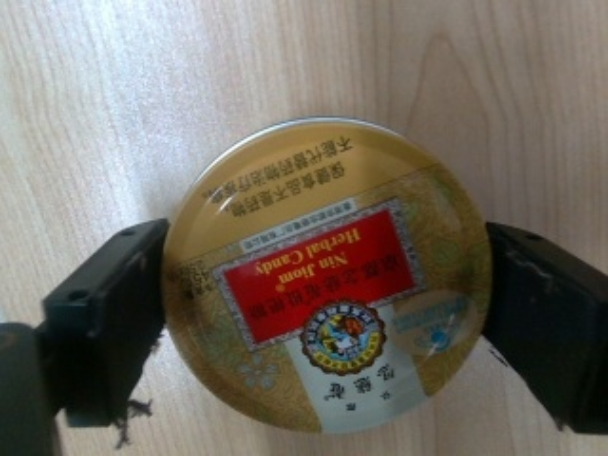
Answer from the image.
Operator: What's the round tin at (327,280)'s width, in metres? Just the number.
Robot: 0.061
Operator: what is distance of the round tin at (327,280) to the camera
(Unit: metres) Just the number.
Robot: 0.075
